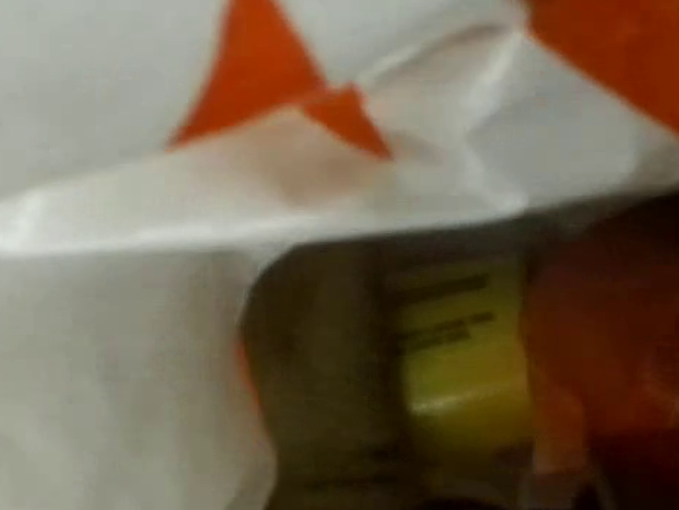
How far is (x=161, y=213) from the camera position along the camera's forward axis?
0.473 ft

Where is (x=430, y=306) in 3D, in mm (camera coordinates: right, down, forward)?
(18, 10, 203)

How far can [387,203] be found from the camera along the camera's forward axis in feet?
0.429

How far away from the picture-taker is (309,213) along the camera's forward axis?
134 millimetres

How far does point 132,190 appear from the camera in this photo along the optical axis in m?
0.147

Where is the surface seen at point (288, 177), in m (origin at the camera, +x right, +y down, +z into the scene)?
(-0.006, -0.010, 0.136)

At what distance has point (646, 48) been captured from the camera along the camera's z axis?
12.2 centimetres

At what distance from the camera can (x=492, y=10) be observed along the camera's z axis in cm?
12.2

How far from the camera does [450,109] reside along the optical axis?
0.126 m

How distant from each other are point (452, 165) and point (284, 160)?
22 mm

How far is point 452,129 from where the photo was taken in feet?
0.415

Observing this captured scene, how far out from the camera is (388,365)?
0.203 meters

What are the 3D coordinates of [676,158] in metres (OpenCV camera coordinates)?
(0.041, -0.012, 0.126)

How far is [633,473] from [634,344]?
0.070 ft
